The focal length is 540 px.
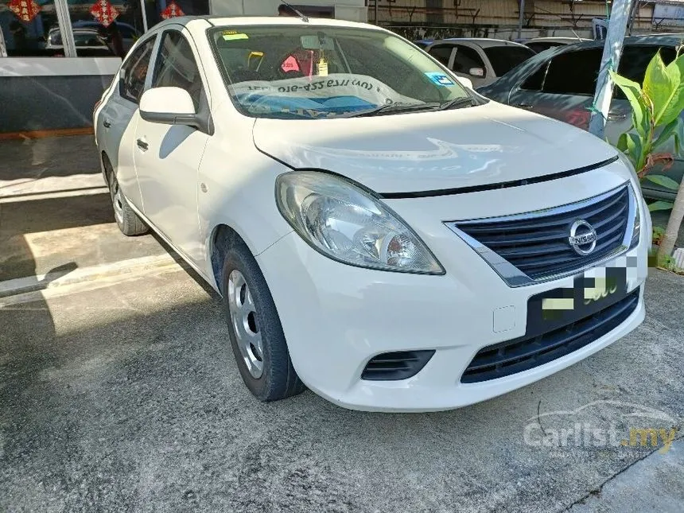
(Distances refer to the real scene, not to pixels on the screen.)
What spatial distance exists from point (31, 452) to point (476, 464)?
1663 millimetres

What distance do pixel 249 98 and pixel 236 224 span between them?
70cm

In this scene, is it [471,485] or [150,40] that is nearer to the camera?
[471,485]

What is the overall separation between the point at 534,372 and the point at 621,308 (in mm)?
573

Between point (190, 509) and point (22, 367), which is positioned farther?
point (22, 367)

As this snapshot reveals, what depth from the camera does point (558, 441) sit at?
6.83 ft

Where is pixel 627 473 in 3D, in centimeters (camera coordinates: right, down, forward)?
(102, 77, 192)

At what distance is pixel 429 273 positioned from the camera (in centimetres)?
170

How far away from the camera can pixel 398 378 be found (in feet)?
5.86

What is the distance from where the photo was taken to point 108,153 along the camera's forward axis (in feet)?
13.0

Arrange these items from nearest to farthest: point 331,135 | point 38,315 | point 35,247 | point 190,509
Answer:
point 190,509
point 331,135
point 38,315
point 35,247

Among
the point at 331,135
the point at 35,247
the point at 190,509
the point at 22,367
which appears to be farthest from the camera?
the point at 35,247

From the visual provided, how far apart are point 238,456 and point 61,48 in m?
8.38

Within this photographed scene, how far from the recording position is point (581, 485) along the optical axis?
73.7 inches

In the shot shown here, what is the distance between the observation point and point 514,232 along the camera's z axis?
1.79 m

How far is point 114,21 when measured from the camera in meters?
8.70

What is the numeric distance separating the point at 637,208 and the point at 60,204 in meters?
4.84

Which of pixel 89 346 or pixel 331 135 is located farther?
pixel 89 346

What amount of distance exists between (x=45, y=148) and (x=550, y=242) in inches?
304

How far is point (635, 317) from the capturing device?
2.26 meters

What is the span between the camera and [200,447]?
205 cm

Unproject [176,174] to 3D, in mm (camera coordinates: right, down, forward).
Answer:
(-807, -401, 2643)

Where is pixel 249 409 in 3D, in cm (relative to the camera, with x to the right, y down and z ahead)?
(-39, 64, 227)
